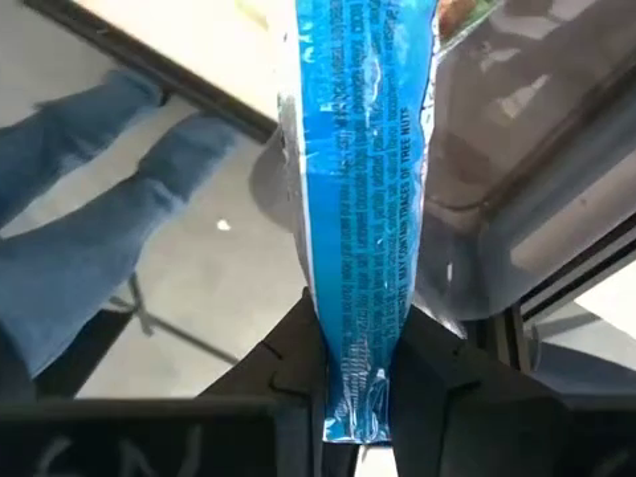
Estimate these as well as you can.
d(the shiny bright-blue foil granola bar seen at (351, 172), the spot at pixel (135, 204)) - 77.9 cm.
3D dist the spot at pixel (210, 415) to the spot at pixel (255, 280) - 146.7 cm.
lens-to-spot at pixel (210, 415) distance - 3.5 cm.
